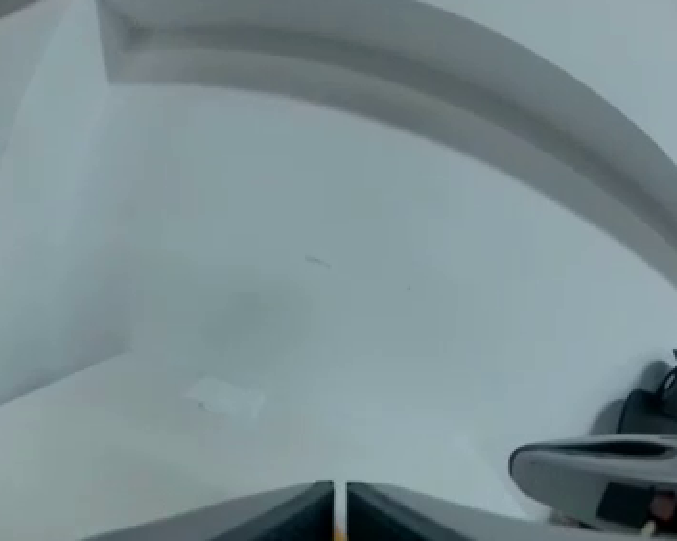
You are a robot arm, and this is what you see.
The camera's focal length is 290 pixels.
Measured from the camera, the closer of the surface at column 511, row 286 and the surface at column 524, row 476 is the surface at column 524, row 476.
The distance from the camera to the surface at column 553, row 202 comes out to 54.3 cm.
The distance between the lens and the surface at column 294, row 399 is 52.3 cm.
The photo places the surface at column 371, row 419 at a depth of 52.1 cm.
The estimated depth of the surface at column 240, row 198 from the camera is 53.8 cm.
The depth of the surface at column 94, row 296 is 53.0 cm.
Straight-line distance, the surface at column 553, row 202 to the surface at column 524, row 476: 61.7 cm.
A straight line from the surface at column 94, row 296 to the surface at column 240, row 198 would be 38.5 cm long.
